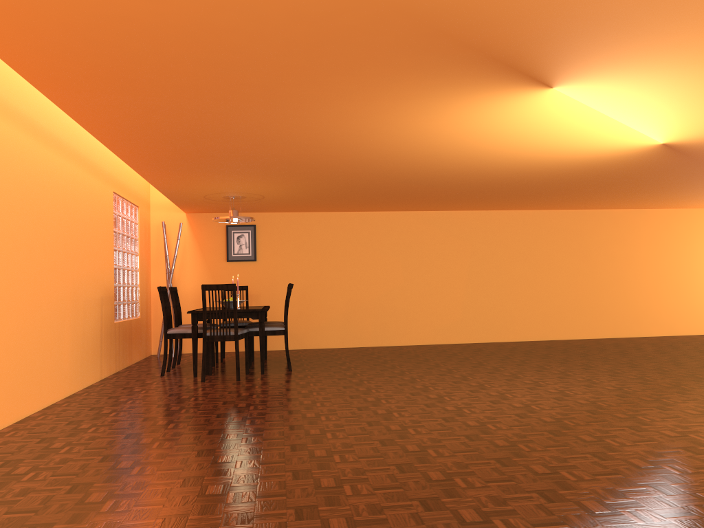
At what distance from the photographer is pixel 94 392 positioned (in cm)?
458

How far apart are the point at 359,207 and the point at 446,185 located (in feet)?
5.31

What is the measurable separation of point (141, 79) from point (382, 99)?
1190mm

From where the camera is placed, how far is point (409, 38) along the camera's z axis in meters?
2.41

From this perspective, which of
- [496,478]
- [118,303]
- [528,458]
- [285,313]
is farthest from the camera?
[118,303]

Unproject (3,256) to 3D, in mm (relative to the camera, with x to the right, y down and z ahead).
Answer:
(-1971, -45, 3445)

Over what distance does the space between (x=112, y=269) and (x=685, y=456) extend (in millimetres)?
4873

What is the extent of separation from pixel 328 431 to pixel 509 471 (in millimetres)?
1061

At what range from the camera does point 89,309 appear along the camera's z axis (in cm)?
498

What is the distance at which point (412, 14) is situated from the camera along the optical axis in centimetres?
220

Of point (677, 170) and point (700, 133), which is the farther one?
point (677, 170)

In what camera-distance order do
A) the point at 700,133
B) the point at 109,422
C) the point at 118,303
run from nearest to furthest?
the point at 109,422, the point at 700,133, the point at 118,303

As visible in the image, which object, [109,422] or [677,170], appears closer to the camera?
[109,422]

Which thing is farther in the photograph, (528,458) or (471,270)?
(471,270)

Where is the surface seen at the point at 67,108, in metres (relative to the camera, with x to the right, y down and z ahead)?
(-1.49, -0.82, 3.20)

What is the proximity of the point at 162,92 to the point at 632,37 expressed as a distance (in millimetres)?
2128

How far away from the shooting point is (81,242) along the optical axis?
4.82 m

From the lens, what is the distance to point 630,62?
2734 mm

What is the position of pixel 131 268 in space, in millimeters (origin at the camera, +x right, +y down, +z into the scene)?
(-2346, 48, 6491)

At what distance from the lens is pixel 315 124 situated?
3.62 metres

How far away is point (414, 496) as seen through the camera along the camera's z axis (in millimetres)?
2125

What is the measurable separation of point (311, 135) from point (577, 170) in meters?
2.63

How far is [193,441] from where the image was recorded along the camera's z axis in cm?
299
